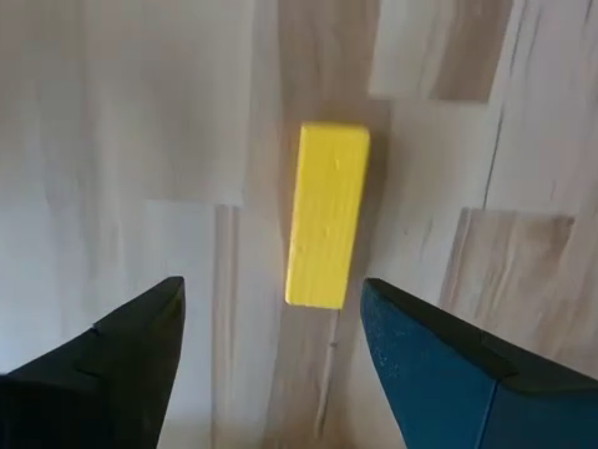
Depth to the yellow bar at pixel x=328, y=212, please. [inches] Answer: approx. 6.0 inches
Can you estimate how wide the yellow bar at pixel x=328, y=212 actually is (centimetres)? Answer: approx. 2.5 centimetres
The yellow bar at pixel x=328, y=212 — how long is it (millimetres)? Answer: approx. 73 millimetres
